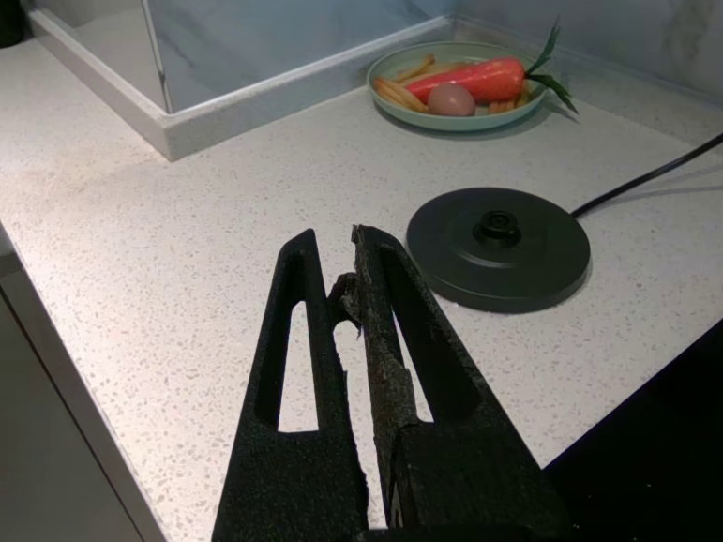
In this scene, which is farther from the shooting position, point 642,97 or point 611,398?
point 642,97

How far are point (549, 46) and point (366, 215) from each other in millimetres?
283

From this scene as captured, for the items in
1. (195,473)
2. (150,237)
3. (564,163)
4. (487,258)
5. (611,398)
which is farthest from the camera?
(564,163)

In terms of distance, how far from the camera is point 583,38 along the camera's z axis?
680mm

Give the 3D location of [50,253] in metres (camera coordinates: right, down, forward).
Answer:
(-0.273, -0.015, 0.508)

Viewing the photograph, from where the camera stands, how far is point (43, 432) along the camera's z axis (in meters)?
0.743

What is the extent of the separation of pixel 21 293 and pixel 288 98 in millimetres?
360

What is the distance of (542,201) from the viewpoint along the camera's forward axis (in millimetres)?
526

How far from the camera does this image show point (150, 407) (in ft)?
1.282

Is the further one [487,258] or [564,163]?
[564,163]

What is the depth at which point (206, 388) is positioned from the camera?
0.402 metres

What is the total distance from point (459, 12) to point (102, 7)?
0.439m

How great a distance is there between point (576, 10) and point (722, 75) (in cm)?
16.4

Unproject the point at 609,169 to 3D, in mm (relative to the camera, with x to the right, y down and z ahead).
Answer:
(227, -94, 585)

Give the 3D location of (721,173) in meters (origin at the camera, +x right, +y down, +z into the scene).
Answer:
(0.321, -0.087, 0.576)

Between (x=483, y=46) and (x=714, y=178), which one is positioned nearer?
(x=714, y=178)

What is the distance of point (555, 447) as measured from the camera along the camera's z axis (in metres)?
0.373

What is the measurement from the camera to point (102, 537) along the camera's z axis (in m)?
0.938

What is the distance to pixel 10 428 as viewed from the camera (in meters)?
0.705

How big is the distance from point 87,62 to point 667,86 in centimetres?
65.3

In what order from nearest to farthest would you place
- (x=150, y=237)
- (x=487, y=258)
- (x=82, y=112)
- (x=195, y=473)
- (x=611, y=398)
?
(x=195, y=473)
(x=611, y=398)
(x=487, y=258)
(x=150, y=237)
(x=82, y=112)

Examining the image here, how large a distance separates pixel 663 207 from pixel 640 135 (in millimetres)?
122

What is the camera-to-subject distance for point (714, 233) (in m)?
0.515
